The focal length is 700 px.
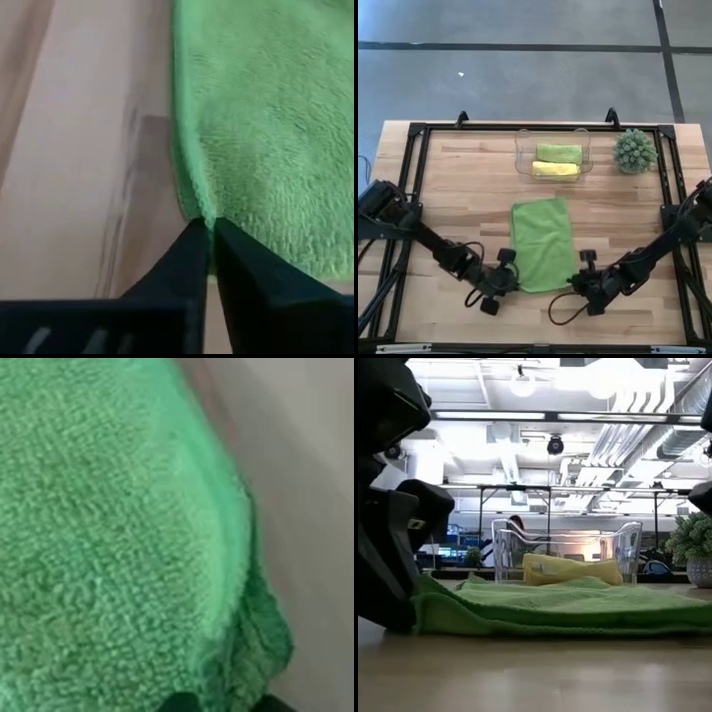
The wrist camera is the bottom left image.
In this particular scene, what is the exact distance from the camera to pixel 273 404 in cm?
14.7

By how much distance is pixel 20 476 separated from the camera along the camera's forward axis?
133 millimetres

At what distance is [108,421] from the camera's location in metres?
0.140

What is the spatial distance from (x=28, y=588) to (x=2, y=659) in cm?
1.4

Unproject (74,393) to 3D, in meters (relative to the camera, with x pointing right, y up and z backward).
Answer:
(-0.021, 0.028, -0.143)

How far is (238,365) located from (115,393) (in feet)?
0.093

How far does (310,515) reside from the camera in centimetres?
13.3

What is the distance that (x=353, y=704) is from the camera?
114mm

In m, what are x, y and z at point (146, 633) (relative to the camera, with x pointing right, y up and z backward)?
(-0.005, -0.017, -0.117)

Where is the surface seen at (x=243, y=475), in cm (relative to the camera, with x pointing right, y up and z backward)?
(1.3, 1.1, -13.8)

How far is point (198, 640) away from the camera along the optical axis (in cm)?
11.6

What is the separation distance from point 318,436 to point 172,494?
0.033 m

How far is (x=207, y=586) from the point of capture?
0.398ft

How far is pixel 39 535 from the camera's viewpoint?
127 mm

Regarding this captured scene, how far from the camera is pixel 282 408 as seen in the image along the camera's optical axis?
0.146 meters
